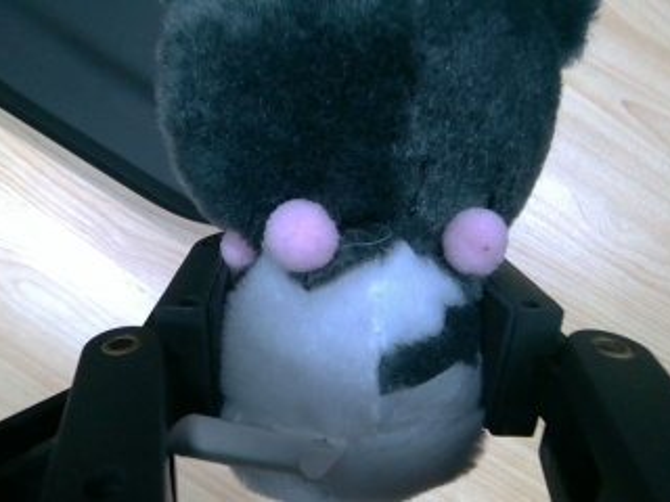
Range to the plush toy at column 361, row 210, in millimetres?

Roughly 76 millimetres from the viewpoint.

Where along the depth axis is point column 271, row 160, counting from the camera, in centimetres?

Looks like 7 centimetres.

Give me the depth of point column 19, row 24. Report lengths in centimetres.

I'd say 26 centimetres.

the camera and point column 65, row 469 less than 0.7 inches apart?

No

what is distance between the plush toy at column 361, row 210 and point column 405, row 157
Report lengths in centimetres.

The distance is about 1 centimetre.

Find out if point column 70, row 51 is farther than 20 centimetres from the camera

Yes

